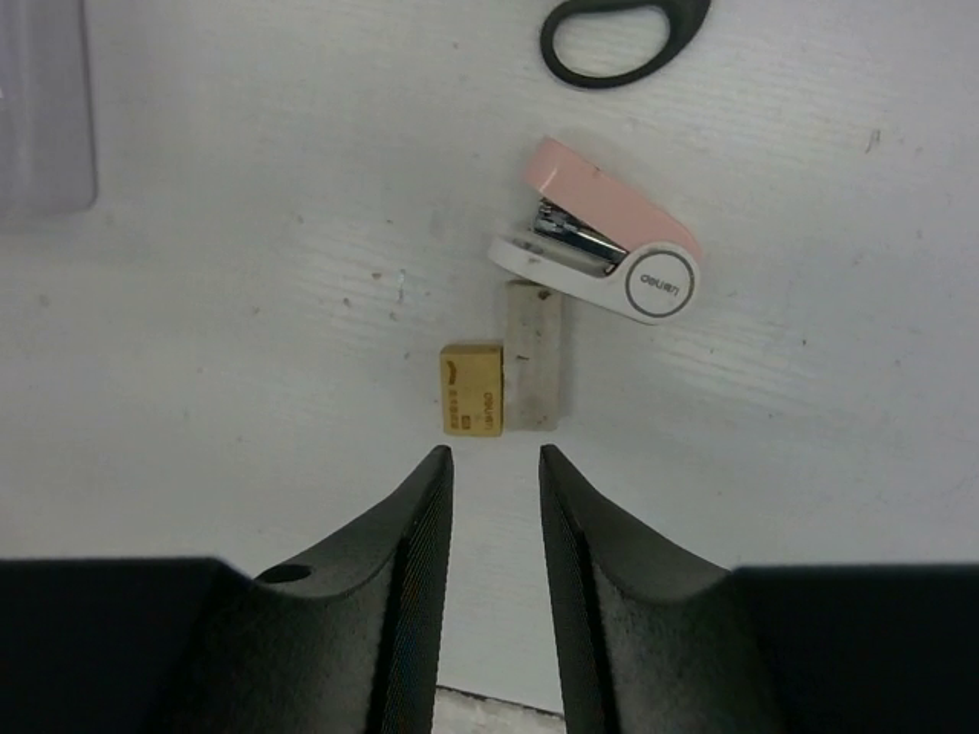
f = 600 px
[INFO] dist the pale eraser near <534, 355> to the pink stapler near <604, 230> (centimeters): 5.1
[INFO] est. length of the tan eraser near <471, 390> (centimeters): 3.4
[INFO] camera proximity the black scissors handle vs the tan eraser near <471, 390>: black scissors handle
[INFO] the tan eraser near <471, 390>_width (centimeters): 2.2
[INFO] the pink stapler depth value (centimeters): 18.4
